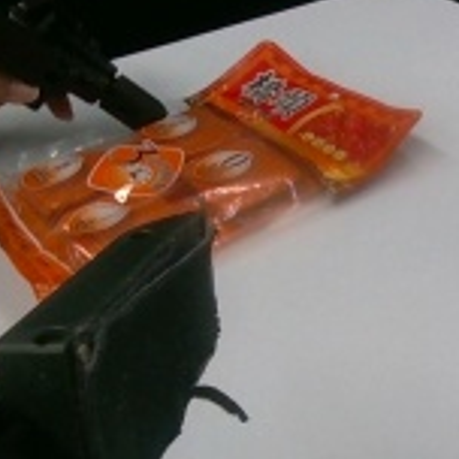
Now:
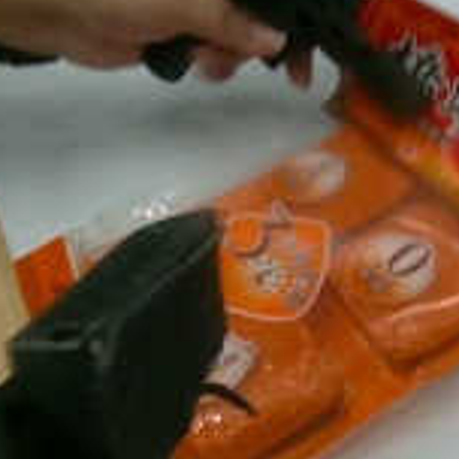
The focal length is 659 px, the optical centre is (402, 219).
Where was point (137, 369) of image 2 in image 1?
on the gripper
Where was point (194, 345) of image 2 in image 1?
on the gripper
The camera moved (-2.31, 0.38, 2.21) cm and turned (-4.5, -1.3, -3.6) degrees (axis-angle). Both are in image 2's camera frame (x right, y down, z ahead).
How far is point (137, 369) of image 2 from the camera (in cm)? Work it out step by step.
In image 1: it moves with the camera, so can't triangulate
Depth ≈ 7.0 cm
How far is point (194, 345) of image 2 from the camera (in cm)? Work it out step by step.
In image 1: it moves with the camera, so can't triangulate
Depth ≈ 8.2 cm
